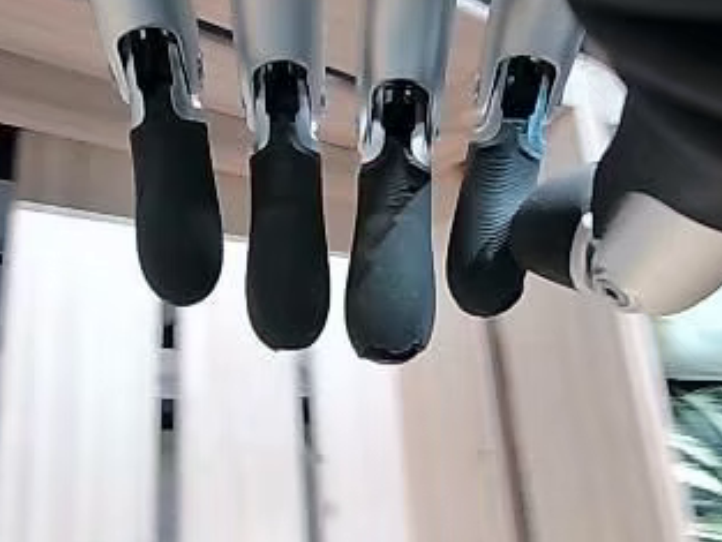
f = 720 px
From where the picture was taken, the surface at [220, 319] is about 33.9 cm away.
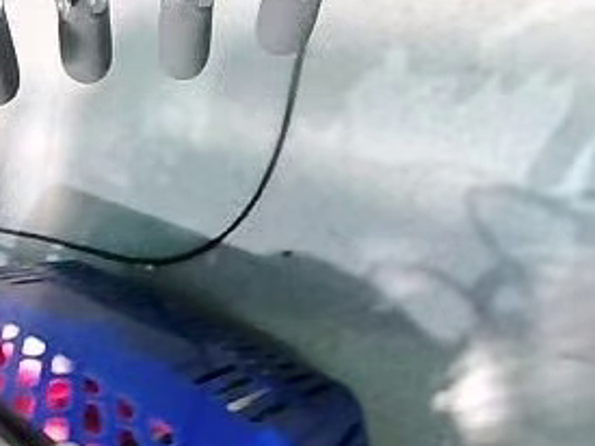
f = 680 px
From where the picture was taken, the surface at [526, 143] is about 54.7 cm away.
